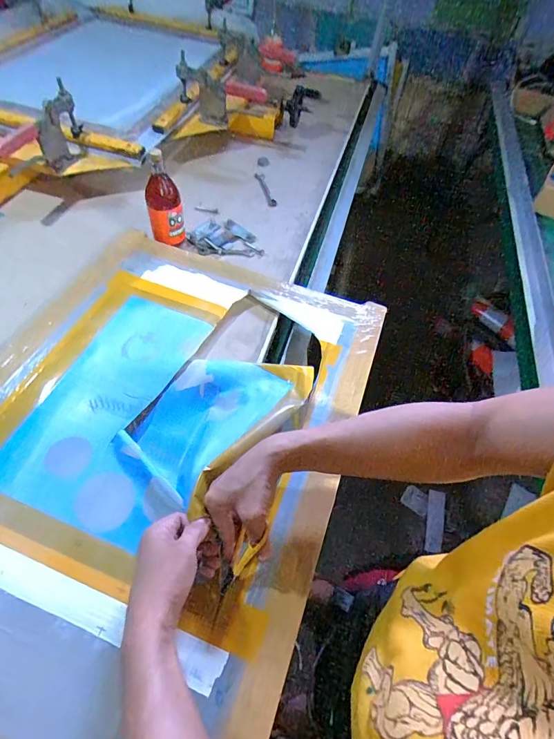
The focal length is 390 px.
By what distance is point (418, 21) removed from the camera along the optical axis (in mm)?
1490

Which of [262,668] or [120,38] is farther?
[120,38]

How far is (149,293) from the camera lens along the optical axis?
68.4cm

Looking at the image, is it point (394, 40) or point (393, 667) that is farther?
point (394, 40)

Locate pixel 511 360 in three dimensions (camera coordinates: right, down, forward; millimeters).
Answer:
(1058, -39, 1756)

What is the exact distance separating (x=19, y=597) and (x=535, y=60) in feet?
7.706

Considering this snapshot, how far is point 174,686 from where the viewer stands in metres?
0.320

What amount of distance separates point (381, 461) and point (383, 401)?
172.8cm

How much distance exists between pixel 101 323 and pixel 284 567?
467mm

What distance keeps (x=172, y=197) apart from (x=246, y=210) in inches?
7.80

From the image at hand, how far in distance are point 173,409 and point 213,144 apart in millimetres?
750

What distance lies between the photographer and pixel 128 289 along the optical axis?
68.6cm

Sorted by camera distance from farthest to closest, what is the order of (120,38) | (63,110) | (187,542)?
(120,38), (63,110), (187,542)

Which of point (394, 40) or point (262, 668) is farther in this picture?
point (394, 40)

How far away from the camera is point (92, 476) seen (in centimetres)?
49.4

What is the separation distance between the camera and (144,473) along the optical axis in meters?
0.502

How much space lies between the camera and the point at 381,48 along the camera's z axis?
165.0 cm

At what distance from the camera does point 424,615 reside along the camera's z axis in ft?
1.258

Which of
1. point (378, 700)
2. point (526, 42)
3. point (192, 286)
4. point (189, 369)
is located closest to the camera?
point (378, 700)

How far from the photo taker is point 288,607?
0.441 meters

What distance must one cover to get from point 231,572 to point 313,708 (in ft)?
0.519

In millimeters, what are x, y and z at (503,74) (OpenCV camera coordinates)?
(947, -1230, 1625)

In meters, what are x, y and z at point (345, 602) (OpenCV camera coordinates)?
(0.082, 0.279, 0.465)
